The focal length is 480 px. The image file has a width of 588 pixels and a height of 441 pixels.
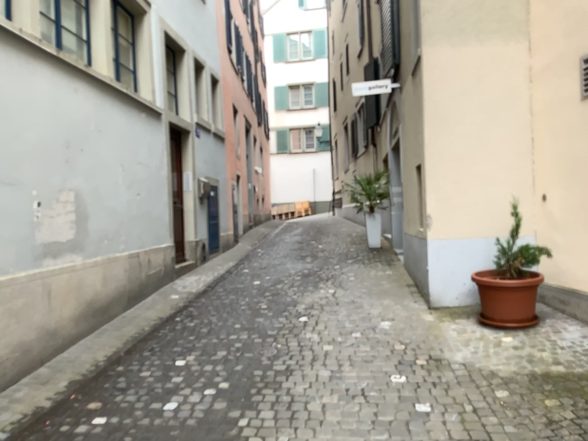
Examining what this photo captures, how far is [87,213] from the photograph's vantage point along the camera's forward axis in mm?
4508

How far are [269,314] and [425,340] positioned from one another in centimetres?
166

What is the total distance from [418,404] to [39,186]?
3.23 meters

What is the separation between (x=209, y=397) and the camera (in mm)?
3141

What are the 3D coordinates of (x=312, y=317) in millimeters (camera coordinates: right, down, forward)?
(234, 967, 4820)

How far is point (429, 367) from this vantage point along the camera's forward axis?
346cm

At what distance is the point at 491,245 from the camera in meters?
4.73

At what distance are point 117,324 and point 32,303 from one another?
3.93 ft

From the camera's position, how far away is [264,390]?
10.6 feet

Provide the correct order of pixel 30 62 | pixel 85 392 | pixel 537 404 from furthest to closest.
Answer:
pixel 30 62
pixel 85 392
pixel 537 404

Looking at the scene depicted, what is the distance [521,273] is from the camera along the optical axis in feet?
14.0

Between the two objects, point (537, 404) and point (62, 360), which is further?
point (62, 360)

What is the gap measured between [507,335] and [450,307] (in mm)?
832

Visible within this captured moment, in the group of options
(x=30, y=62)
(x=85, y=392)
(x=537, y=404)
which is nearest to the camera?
(x=537, y=404)

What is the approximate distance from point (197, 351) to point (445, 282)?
2456mm

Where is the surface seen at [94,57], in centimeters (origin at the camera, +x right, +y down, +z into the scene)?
(-189, -158, 465)

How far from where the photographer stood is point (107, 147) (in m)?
4.95

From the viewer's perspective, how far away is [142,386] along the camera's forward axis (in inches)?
132

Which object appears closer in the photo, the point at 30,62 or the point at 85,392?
the point at 85,392

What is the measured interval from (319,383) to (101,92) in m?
3.53

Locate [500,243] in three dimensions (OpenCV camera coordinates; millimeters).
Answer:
(1968, 212, 4461)

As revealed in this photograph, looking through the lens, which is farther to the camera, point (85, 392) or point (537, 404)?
point (85, 392)

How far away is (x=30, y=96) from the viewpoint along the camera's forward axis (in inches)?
148
